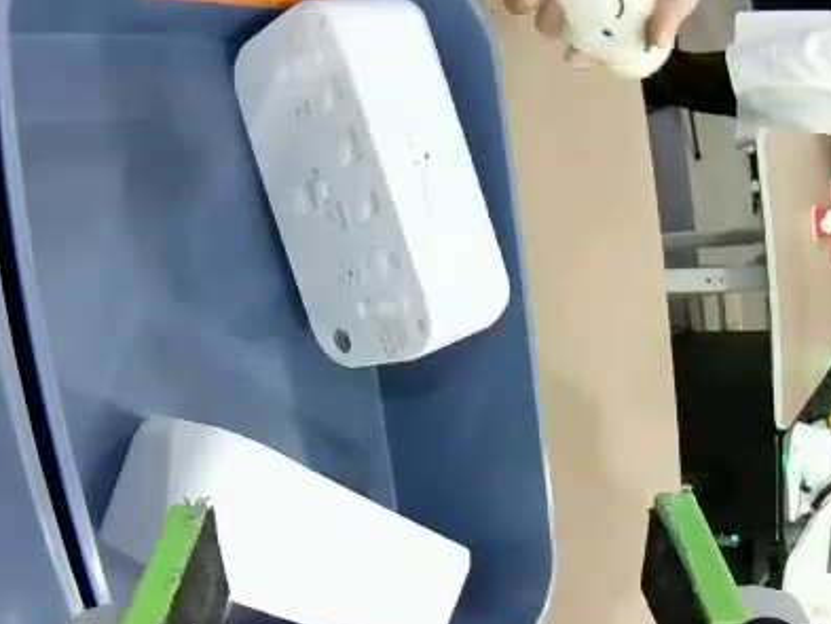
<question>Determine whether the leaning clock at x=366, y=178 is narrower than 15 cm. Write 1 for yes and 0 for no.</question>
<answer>1</answer>
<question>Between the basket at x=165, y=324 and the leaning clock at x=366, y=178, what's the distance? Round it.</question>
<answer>Around 9 cm.</answer>
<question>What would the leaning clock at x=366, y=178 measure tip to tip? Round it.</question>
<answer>My estimate is 13 cm.</answer>
